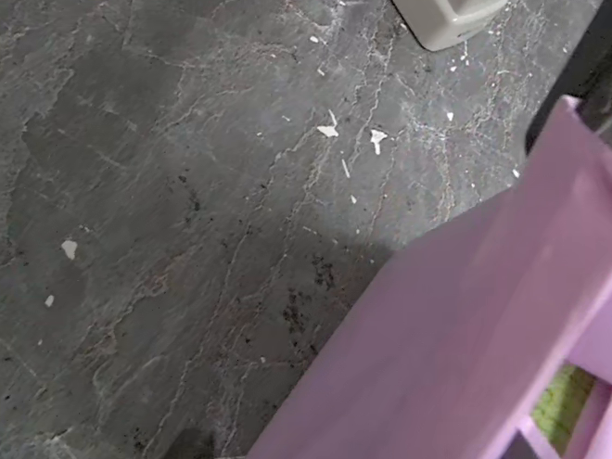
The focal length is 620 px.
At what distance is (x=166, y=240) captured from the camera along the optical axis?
23.0cm

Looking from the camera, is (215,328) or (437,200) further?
(437,200)

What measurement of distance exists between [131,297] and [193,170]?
0.160 ft

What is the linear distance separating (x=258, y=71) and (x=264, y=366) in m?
0.111

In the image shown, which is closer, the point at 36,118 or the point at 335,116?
the point at 36,118

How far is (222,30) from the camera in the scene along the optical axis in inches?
10.19

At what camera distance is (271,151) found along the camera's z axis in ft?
0.836

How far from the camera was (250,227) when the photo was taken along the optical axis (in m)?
0.244

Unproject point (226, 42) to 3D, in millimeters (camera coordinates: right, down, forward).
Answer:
(-33, -76, 259)

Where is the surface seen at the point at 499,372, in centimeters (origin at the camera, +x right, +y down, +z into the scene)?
(2.6, 1.7, 8.7)

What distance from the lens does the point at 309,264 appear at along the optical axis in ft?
0.820

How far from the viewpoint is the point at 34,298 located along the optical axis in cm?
21.0

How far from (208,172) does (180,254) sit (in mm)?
31

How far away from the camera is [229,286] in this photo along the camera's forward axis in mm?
236

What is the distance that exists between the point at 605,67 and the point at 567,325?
0.053 m

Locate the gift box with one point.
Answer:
[567, 402]

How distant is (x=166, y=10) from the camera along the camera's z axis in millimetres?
251

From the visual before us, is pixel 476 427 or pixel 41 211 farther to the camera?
pixel 41 211
